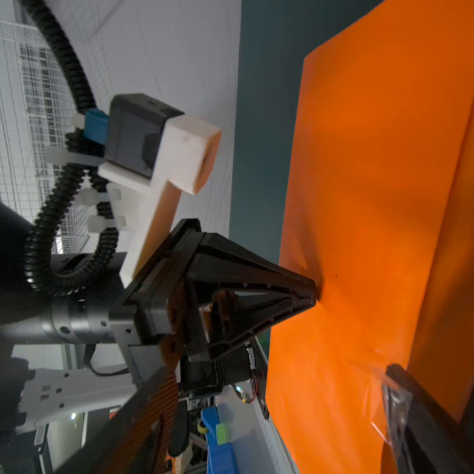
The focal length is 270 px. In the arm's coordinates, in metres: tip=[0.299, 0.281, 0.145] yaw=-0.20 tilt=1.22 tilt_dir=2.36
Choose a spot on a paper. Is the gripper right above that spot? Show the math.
Paper: pixel (379, 164)
Where the gripper would land: (413, 355)
Gap right in the picture ~ -0.007 m
Gap up in the picture ~ 0.084 m
Picture right, in the arm's axes = (cos(yaw), sin(yaw)) = (cos(-0.20), sin(-0.20)) = (0.980, -0.199)
Picture up, in the arm's axes = (-sin(yaw), cos(yaw)) = (0.199, 0.980)
Move = gap right * picture right + gap up * picture up = -0.007 * (0.980, -0.199) + 0.084 * (0.199, 0.980) = (0.010, 0.084) m
Goal = tip + move = (0.299, 0.281) + (0.010, 0.084) = (0.309, 0.365) m
Distance to move = sqrt(0.010**2 + 0.084**2) = 0.085 m
Lined up (within 0.02 m)? 0.085 >= 0.02, so no
